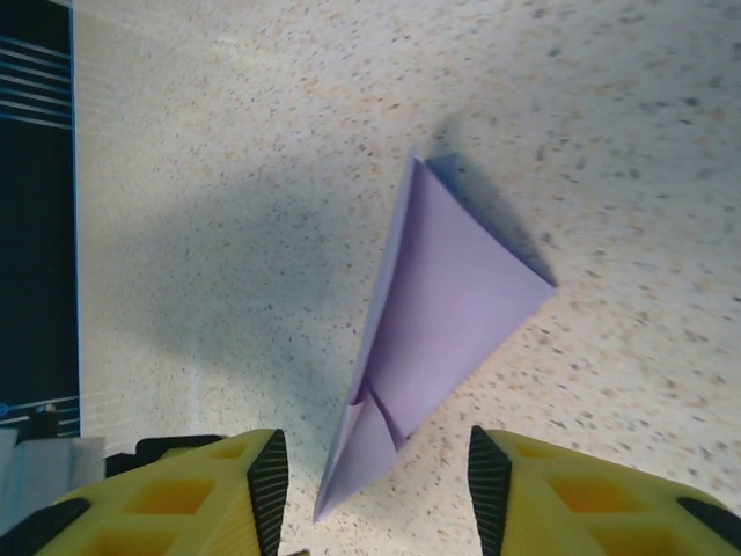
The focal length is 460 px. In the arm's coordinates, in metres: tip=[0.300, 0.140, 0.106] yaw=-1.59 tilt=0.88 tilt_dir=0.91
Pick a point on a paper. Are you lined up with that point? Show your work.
Paper: pixel (454, 292)
Spot straight below the gripper: (569, 380)
Offset right in the picture ~ -0.049 m
Offset up in the picture ~ 0.032 m
Picture right, in the arm's axes = (cos(yaw), sin(yaw)) = (cos(-1.59), sin(-1.59)) = (-0.019, -1.000)
Picture up, in the arm's axes = (-sin(yaw), cos(yaw)) = (1.000, -0.019)
Move = offset right * picture right + offset up * picture up = -0.049 * (-0.019, -1.000) + 0.032 * (1.000, -0.019) = (0.033, 0.048) m
New position = tip + move = (0.300, 0.140) + (0.033, 0.048) = (0.333, 0.188) m
Distance to move = sqrt(0.033**2 + 0.048**2) = 0.058 m
Lined up (within 0.02 m)? 0.058 >= 0.02, so no
